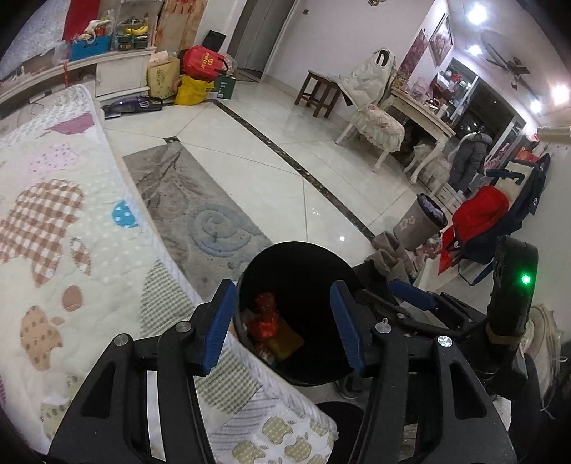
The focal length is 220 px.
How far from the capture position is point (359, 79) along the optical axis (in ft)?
4.515

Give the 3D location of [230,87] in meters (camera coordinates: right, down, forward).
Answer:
(-0.464, -1.321, 1.624)

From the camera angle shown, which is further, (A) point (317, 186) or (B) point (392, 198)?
(B) point (392, 198)

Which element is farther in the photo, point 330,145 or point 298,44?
point 298,44

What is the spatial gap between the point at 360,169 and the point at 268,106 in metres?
1.101

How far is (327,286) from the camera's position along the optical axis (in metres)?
0.353

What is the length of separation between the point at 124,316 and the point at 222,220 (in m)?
0.739

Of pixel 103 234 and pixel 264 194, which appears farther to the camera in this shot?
pixel 264 194

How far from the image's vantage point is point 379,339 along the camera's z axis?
69mm

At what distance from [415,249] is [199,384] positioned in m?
1.385

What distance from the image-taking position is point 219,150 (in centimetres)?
113.0

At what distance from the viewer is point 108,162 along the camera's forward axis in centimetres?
18.2

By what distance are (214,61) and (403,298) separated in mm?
1798

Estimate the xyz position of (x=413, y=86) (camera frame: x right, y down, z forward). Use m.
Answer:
(1.431, -1.612, 1.682)

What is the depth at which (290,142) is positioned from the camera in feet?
4.977

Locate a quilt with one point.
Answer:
(53,232)

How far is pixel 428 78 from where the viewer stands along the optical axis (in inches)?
87.56

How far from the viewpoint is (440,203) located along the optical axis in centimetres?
221.1
